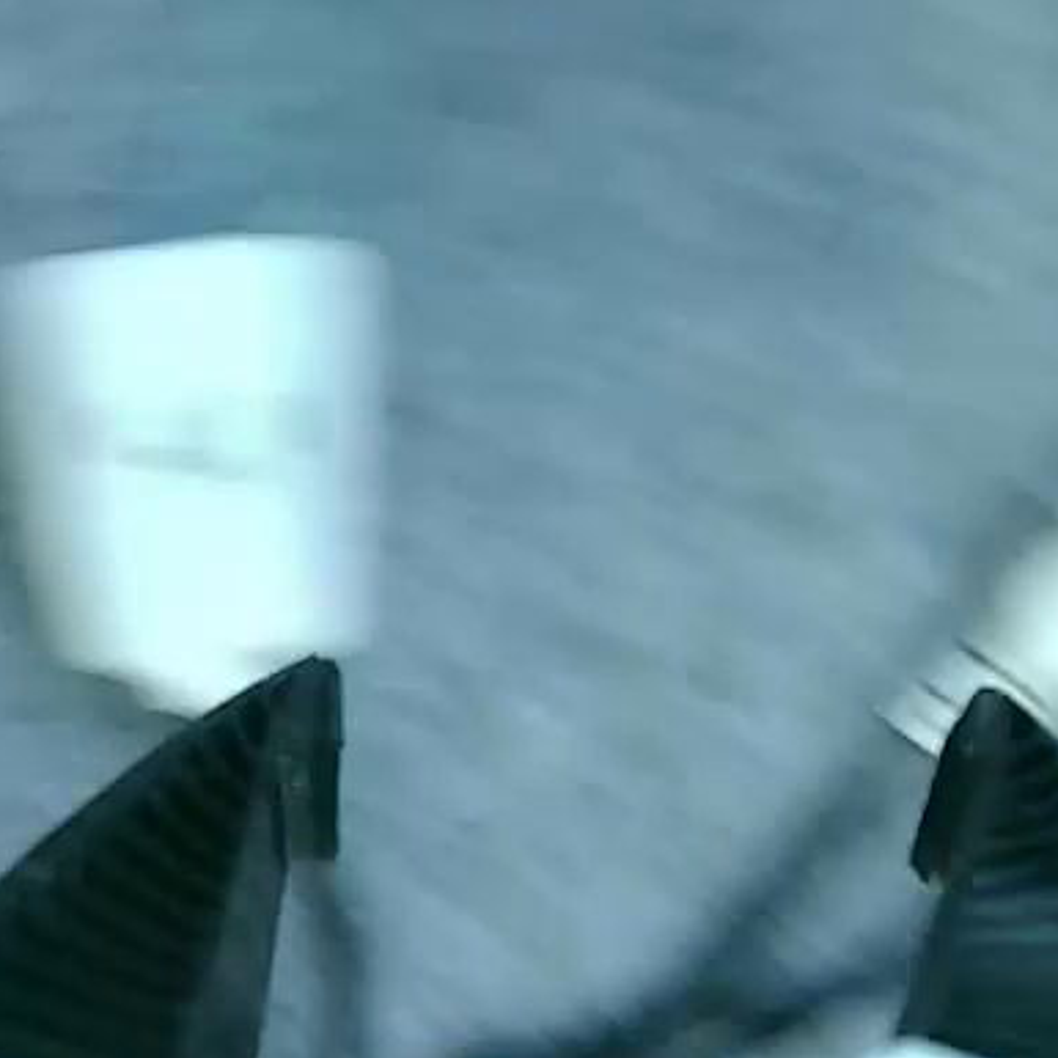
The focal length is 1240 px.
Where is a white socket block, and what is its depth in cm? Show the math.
Position in the image: (188, 386)
Opposite edges: (13, 499), (376, 453)
Apparent size = √((376 − 13)² + (499 − 453)²) = 366 px
Actual size ≈ 4.4 cm
Depth = focal length × actual size / apparent size = 1240 × 4.4 / 366 = 14.9 cm
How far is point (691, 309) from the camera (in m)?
0.149
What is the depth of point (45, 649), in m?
0.155
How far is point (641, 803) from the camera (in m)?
0.163
